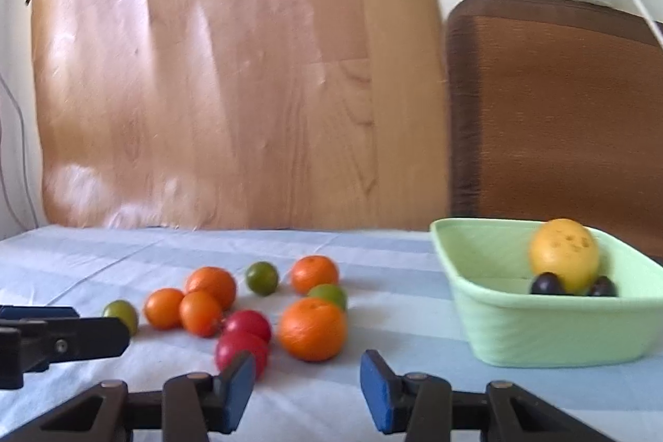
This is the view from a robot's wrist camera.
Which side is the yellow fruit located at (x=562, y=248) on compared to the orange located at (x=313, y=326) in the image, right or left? right
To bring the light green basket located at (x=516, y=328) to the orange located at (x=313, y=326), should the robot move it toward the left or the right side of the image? left
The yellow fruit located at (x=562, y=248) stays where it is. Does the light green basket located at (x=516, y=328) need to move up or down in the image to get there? up
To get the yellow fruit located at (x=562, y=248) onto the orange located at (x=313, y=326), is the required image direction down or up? down
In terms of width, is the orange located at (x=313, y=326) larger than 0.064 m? no
